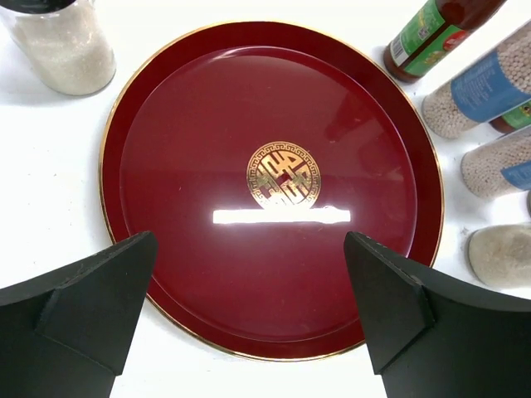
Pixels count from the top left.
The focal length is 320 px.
**Question:** From this vantage point, how far off is the red tray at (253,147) in cm? Answer in JSON.
**Answer:** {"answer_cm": 29.7}

**Question:** Give the straight-line distance between the gold emblem and the tool tip. [cm] Answer in JSON.
**Answer:** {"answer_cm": 15.7}

